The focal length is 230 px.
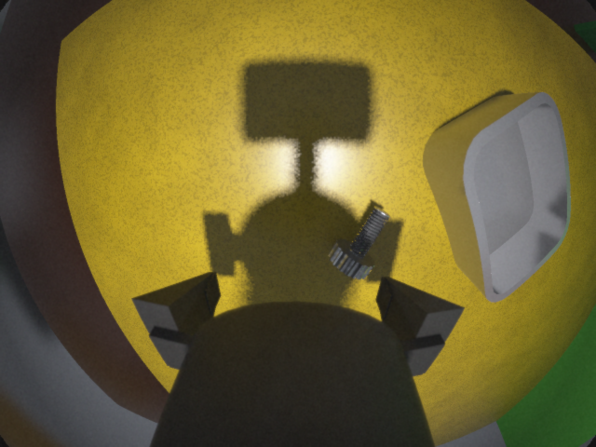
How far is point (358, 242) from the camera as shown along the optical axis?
131 mm

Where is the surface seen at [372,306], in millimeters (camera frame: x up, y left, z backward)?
(-68, -60, -170)

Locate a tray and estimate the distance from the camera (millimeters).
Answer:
(502, 188), 125 millimeters

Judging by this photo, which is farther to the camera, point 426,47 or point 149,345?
point 149,345

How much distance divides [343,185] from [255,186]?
0.179ft

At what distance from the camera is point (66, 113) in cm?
11.8

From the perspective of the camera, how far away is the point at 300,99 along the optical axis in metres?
0.119

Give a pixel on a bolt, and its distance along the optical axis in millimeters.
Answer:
(356, 252), 132 millimeters

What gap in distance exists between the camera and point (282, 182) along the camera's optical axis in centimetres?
13.8

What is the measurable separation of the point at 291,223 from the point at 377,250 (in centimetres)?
6.3

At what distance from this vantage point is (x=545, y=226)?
11.1cm

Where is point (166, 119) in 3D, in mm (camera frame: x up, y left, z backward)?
(70, 89, -125)

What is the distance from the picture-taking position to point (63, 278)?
1276 mm

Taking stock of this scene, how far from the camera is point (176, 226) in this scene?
0.502ft

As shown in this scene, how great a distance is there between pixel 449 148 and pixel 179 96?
6.51 inches

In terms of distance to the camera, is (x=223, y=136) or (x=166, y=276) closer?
(x=223, y=136)

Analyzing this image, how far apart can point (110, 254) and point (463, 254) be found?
0.302m

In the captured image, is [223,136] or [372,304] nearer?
[223,136]

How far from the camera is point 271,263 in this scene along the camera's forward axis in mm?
159
